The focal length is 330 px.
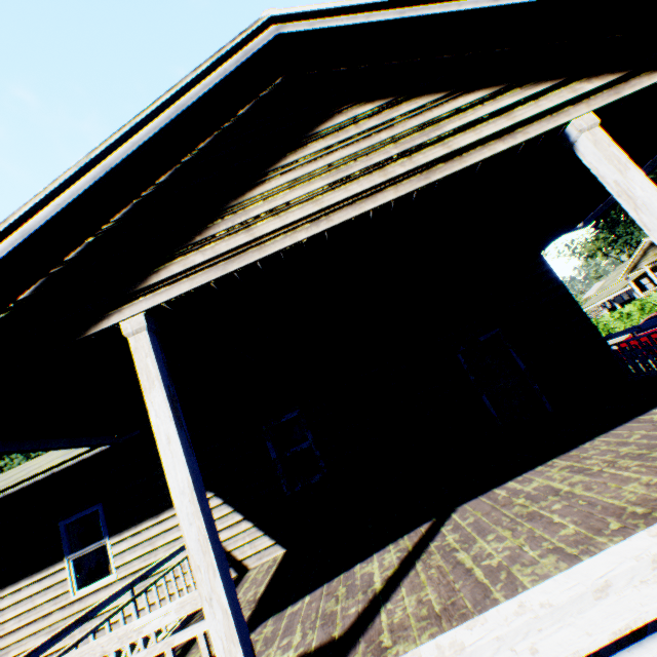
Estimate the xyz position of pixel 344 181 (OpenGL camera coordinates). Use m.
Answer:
(0.17, 1.55, -3.45)

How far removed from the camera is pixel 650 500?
2.98 m

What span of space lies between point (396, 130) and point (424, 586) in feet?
15.6

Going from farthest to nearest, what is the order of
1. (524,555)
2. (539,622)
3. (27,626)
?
1. (27,626)
2. (524,555)
3. (539,622)

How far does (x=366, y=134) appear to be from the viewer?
360 centimetres

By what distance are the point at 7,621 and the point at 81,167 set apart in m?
9.83

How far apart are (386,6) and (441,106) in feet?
3.57

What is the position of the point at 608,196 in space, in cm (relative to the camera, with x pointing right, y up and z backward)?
(546, 257, -641)

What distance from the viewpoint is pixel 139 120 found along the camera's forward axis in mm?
3100

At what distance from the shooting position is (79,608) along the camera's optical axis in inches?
274

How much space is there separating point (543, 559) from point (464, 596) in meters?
0.76

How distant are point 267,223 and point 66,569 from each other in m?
9.01

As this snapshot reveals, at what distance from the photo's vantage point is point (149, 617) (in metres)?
2.54

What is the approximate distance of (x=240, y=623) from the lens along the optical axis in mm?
2523

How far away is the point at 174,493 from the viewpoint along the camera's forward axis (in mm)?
2734

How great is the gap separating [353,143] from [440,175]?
3.30 ft

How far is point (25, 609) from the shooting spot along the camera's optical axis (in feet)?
23.1

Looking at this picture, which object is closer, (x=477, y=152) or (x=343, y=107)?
(x=477, y=152)

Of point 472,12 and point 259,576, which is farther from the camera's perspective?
point 259,576

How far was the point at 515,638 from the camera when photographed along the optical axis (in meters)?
2.20

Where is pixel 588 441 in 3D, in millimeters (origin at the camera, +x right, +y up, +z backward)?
(3958, -1725, -4996)

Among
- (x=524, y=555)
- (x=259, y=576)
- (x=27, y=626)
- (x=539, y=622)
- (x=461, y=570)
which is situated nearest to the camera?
(x=539, y=622)

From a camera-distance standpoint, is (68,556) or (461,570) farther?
(68,556)
